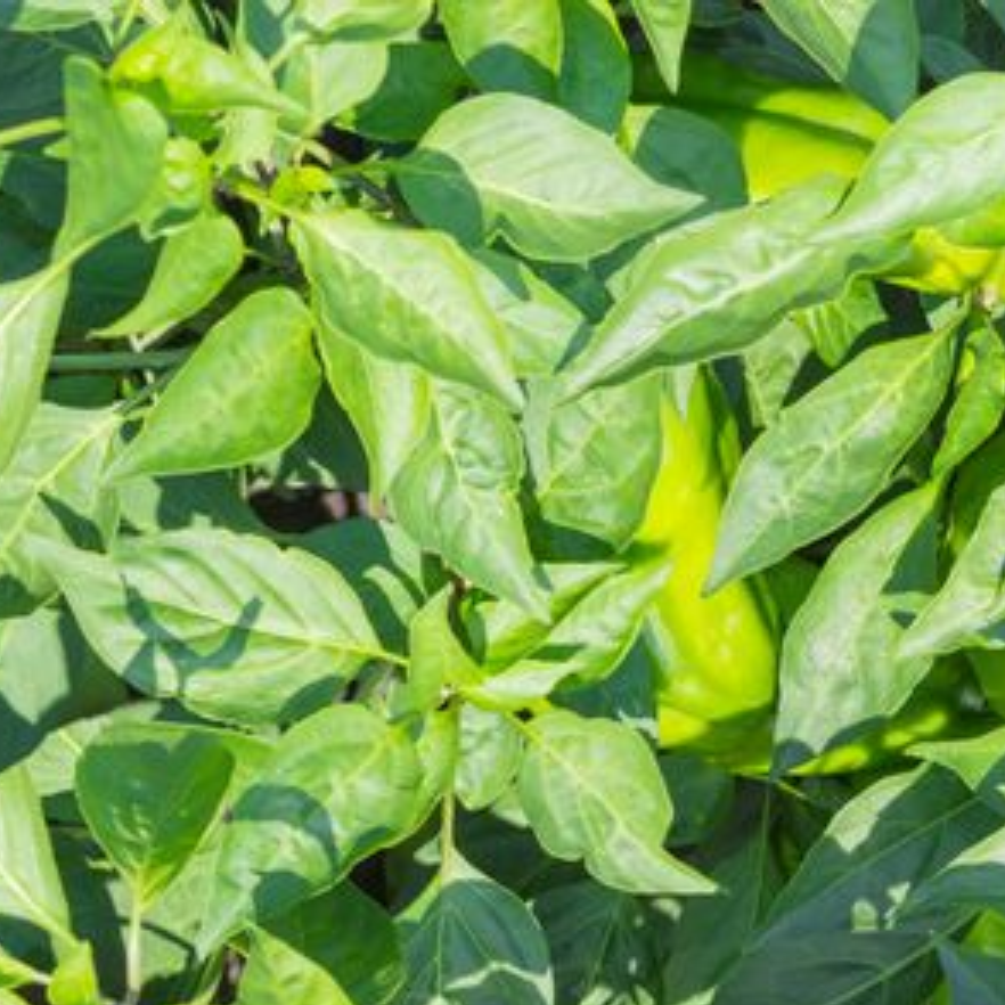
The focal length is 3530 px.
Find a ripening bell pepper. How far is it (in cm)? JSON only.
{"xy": [688, 617], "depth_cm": 106.7}
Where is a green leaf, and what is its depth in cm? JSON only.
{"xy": [217, 620], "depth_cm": 96.0}
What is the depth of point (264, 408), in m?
0.91
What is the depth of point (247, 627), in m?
0.96
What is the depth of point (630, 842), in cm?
96.7
